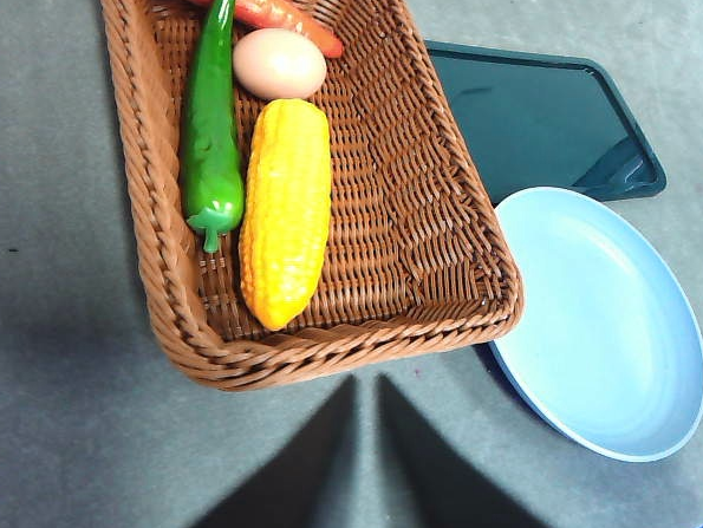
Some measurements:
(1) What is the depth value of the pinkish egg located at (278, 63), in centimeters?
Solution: 33.2 cm.
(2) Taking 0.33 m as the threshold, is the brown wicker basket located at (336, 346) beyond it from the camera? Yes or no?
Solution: No.
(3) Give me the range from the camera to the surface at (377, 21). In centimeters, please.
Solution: 39.0 cm.
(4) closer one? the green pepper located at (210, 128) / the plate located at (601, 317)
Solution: The green pepper.
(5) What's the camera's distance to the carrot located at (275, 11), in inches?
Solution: 14.0 in.
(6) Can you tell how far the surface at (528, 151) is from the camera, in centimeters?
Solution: 46.8 cm.
